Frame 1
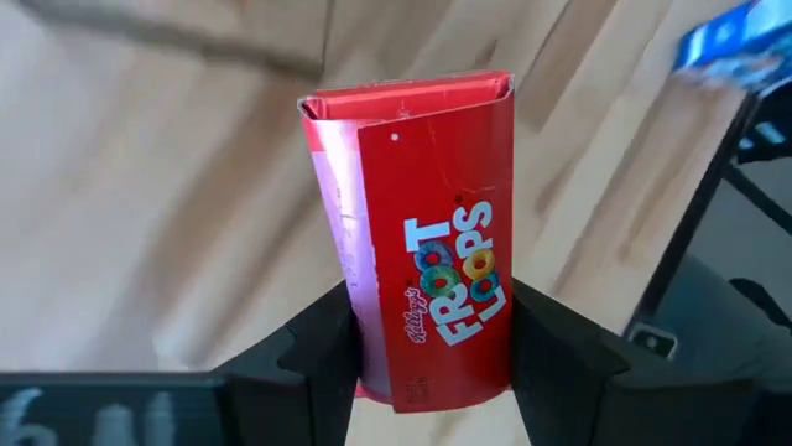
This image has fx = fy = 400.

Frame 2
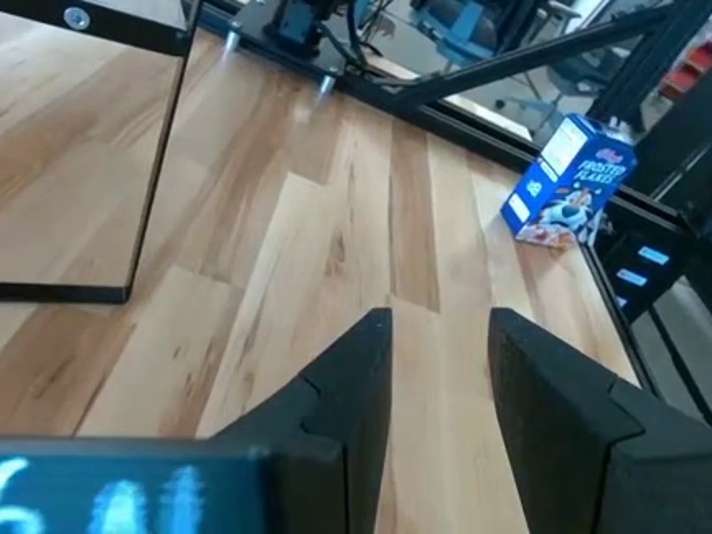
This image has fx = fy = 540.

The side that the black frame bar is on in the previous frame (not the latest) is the right.
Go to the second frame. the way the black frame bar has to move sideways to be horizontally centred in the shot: right.
